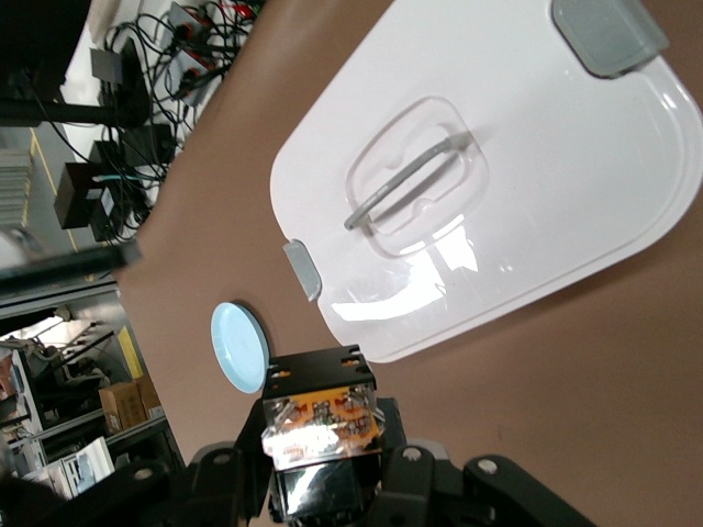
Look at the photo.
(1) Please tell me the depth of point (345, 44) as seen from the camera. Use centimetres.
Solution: 53.8 centimetres
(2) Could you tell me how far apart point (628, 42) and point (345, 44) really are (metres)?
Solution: 0.390 metres
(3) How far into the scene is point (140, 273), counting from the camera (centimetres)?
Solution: 116.6 centimetres
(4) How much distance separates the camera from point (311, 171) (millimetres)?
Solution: 405 millimetres
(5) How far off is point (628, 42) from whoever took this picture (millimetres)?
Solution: 220 millimetres
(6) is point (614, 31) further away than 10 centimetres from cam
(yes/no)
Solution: Yes
